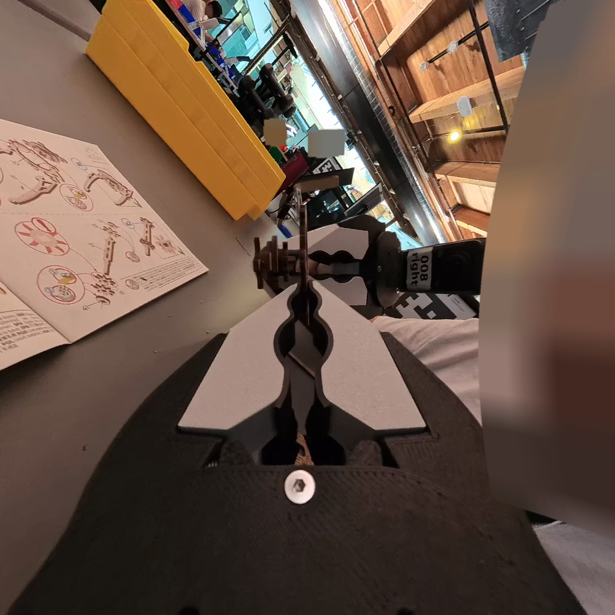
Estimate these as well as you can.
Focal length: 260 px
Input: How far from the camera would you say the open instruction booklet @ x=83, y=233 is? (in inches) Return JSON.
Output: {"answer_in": 6.4}
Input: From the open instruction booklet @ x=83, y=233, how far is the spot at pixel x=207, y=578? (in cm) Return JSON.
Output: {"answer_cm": 19.8}
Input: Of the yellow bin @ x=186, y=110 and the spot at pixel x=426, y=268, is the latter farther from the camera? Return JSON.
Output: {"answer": false}
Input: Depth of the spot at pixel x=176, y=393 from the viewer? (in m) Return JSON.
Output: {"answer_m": 0.073}
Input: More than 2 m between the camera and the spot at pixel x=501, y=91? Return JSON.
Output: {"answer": true}
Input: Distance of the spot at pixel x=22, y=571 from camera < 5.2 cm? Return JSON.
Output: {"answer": false}
